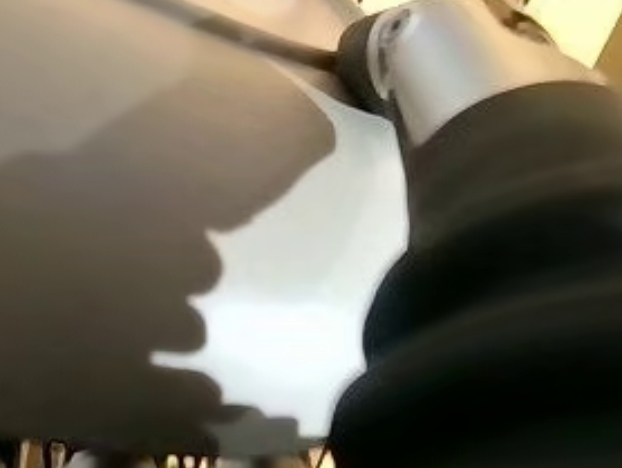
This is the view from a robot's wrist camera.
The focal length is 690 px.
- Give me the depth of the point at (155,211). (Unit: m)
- It's roughly 0.084 metres from the lens.
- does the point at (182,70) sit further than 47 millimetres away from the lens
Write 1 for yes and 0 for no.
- 1
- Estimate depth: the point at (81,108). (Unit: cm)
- I'd estimate 8.0 centimetres.
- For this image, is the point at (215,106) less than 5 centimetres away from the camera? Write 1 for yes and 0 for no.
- 0
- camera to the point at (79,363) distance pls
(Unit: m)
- Roughly 0.082 metres.
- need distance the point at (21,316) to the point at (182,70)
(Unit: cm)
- The distance is about 3.8 centimetres.
